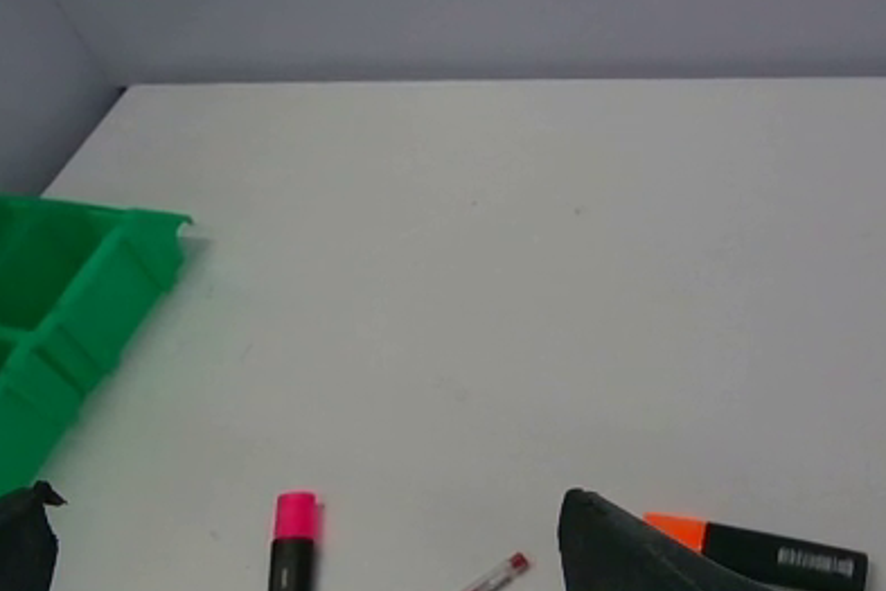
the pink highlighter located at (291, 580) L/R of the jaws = left
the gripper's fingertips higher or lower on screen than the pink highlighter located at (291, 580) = higher
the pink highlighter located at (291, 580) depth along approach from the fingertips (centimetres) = 17
